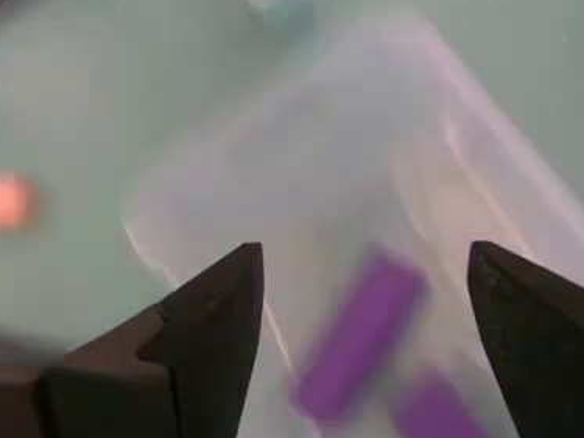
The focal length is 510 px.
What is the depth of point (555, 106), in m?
0.226
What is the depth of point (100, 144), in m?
0.350
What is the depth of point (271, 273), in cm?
25.4
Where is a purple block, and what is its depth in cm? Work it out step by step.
Location: (372, 318)
Opposite edges: (315, 418), (404, 263)
Span in the image = sqrt((404 - 315)^2 + (418 - 263)^2) = 179 px
Actual span: about 7.1 cm
Depth = focal length * actual span / span in the image = 510 * 7.1 / 179 = 20.2 cm
